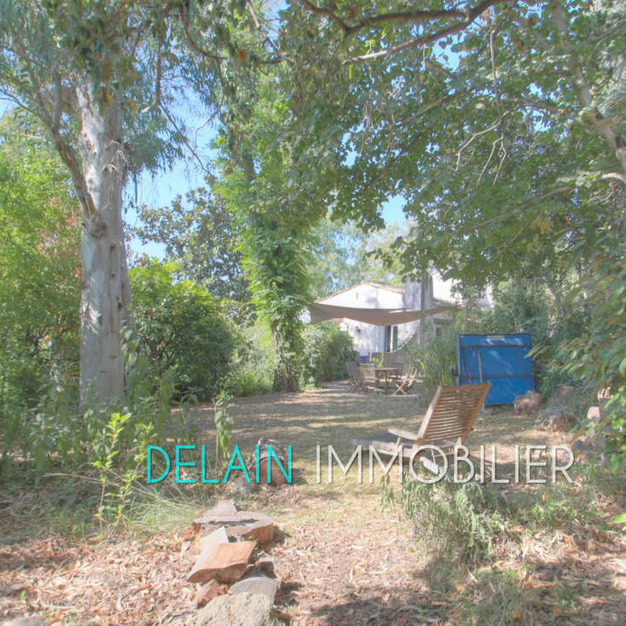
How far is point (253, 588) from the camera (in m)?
2.512
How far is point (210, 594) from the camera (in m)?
2.523
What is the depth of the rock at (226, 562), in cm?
264.8
